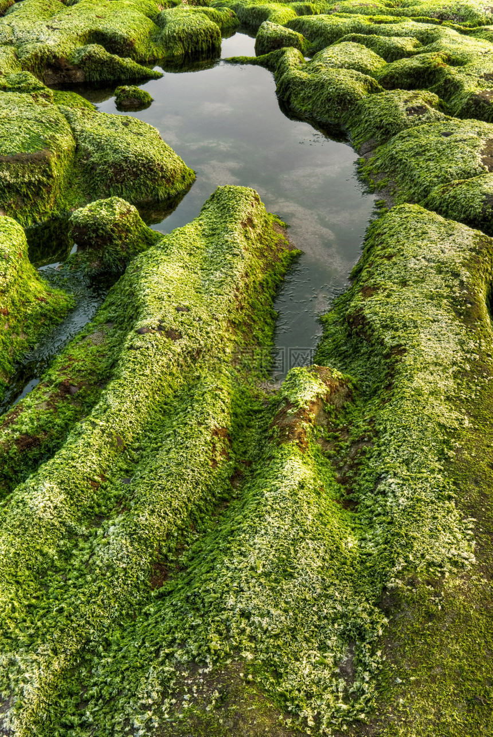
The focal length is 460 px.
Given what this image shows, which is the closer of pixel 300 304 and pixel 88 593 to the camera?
pixel 88 593

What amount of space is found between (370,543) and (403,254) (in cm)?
1009

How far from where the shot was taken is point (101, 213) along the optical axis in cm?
1686

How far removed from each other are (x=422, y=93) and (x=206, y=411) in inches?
928

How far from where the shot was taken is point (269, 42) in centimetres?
3634

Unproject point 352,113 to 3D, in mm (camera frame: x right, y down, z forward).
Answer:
(6088, -14683, 26359)

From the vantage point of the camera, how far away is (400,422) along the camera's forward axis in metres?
9.98

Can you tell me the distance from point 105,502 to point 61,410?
3091 millimetres

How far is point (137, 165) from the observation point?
21109 mm

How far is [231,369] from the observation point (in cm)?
1269

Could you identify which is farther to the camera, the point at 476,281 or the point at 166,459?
the point at 476,281

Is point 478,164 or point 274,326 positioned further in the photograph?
point 478,164

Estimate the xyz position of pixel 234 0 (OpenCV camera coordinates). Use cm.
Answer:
(-117, -3672, 4569)

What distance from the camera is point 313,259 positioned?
60.0 feet

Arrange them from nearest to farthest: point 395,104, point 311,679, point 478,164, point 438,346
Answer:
point 311,679 < point 438,346 < point 478,164 < point 395,104

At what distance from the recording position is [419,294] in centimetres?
1326

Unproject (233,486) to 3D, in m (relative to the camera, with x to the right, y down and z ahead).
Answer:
(-0.29, 2.50, 9.74)

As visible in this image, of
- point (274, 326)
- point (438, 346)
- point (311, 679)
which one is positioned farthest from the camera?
point (274, 326)

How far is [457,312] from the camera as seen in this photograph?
12.6 meters

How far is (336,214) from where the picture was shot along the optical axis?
67.3 ft

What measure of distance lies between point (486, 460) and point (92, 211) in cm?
1524

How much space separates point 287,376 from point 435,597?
6.14 m

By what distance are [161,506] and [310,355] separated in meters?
7.26
